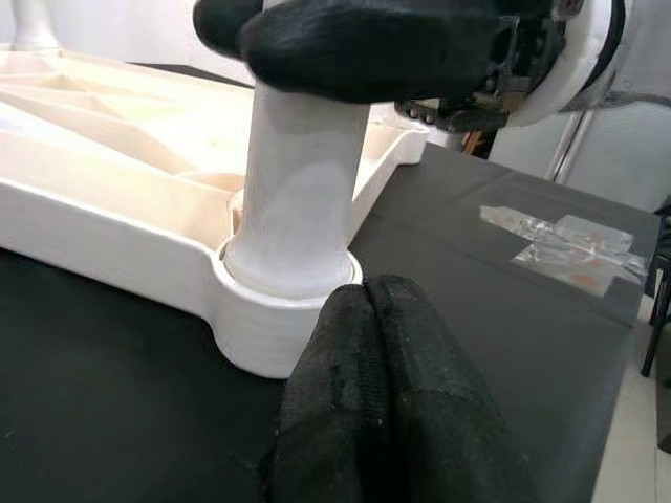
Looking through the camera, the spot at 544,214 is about 433 millimetres away.
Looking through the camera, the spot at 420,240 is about 333 millimetres away.
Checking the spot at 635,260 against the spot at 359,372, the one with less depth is the spot at 359,372.
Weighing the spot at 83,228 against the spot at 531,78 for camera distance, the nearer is the spot at 531,78.
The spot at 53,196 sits 192 millimetres from the camera.
